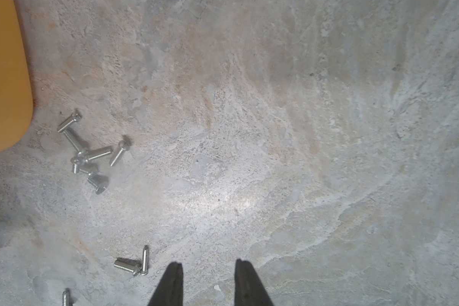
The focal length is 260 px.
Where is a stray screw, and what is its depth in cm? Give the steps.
Position in the image: (76, 117)
Endpoints: (58, 132), (79, 113)
Apparent size = √((79 - 58)² + (132 - 113)²) = 28 px
True size ≈ 2.4 cm
Distance = focal length · true size / apparent size = 260 · 2.4 / 28 = 22.3 cm
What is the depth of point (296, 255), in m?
0.216
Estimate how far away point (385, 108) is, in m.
0.185
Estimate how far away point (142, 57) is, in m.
0.196
